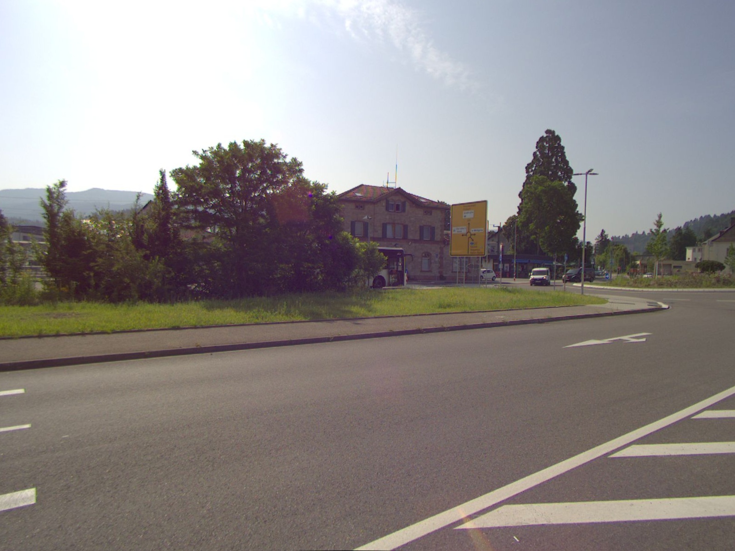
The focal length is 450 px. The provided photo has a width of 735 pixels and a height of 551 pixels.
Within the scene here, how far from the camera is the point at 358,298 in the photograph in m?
17.0

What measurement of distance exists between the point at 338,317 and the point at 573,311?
1043cm

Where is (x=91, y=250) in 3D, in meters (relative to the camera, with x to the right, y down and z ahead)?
(-9.96, -0.87, 15.99)

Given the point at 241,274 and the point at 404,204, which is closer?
the point at 241,274

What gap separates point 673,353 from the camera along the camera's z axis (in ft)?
30.3

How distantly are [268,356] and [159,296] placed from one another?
8.67 metres

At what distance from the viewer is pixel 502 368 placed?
24.7 feet

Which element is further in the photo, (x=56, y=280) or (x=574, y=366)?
(x=56, y=280)

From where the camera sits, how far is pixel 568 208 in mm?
79254

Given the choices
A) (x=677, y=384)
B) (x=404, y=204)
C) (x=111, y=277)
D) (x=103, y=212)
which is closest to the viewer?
(x=677, y=384)

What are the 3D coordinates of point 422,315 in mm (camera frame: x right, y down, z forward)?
(1751, 1208, 14414)

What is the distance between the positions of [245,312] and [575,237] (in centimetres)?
7810

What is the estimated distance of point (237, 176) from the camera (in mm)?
18161

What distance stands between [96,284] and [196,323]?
6323 millimetres

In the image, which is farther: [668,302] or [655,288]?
[655,288]

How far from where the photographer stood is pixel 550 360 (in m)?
8.13

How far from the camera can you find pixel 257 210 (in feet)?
68.4

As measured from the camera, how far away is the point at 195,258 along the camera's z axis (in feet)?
59.3

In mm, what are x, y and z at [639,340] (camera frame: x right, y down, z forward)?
(6363, 1468, 10810)

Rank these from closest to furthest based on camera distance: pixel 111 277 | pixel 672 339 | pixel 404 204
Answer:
1. pixel 672 339
2. pixel 111 277
3. pixel 404 204

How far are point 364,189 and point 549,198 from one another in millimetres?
39637

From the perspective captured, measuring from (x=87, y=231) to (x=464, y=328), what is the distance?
13251 mm

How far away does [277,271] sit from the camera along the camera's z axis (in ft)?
78.0
